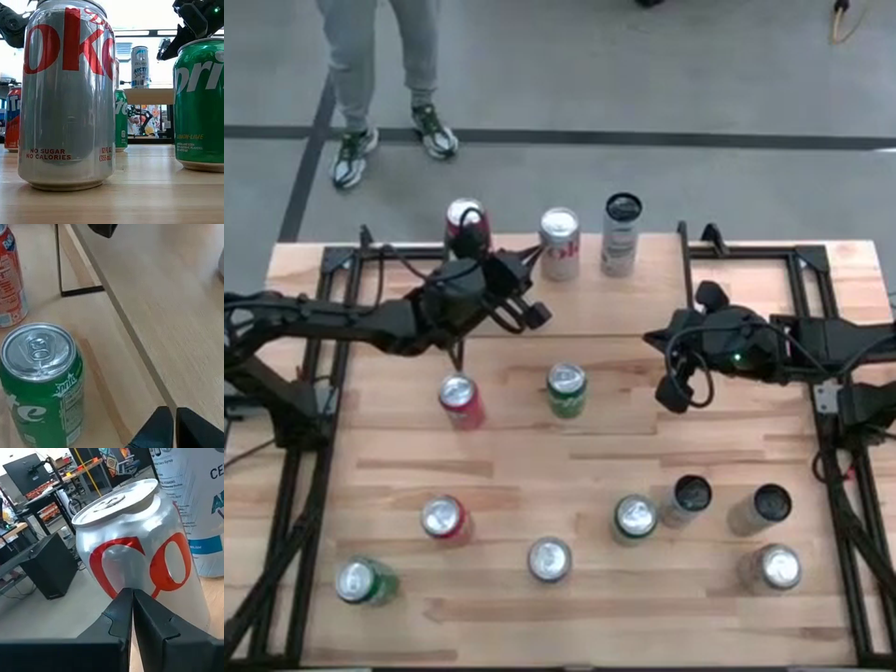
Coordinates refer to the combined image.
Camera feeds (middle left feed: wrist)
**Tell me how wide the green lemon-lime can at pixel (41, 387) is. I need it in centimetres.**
Somewhere near 5.8 cm.

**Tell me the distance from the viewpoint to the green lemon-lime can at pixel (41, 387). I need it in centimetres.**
It's 21.1 cm away.

